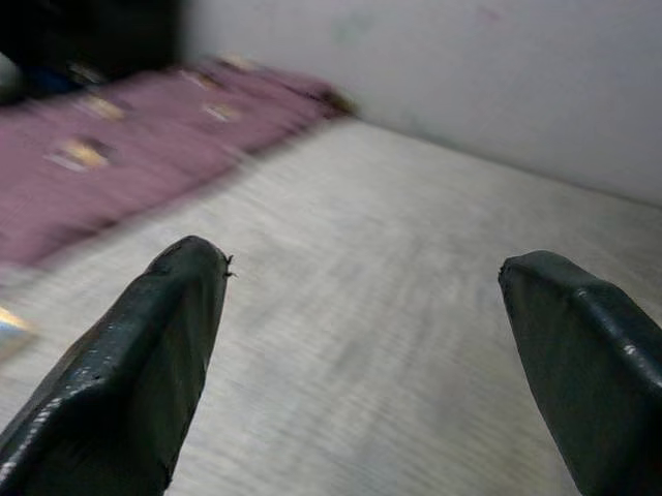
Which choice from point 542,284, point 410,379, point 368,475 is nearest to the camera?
point 542,284

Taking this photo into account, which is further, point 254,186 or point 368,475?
point 254,186

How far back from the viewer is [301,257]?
772 millimetres

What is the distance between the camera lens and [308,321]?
641 millimetres

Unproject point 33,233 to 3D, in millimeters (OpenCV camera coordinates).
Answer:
(-471, -21, 676)

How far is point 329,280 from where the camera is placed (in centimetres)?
72.9

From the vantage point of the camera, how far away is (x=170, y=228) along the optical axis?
2.606 ft

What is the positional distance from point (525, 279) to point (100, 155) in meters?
1.040

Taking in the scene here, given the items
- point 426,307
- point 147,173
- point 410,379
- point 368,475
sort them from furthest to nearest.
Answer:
point 147,173, point 426,307, point 410,379, point 368,475

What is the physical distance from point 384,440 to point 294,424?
0.108 m

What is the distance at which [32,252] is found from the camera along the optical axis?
0.647 meters

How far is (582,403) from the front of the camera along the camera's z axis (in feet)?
0.239

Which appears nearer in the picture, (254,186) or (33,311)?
(33,311)

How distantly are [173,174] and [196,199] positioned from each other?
0.085m

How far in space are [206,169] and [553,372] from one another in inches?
37.05

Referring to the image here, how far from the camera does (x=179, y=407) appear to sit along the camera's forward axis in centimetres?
7.5

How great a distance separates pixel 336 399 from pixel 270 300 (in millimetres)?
198

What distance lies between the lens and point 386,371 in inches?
23.04

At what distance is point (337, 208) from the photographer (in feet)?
3.058

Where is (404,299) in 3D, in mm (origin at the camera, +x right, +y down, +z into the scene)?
(127, 90, 716)

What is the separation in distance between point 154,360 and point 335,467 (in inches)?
18.26

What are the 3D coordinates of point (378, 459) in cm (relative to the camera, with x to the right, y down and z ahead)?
(5.5, 24.2, 48.1)

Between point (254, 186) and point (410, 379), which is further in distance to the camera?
point (254, 186)
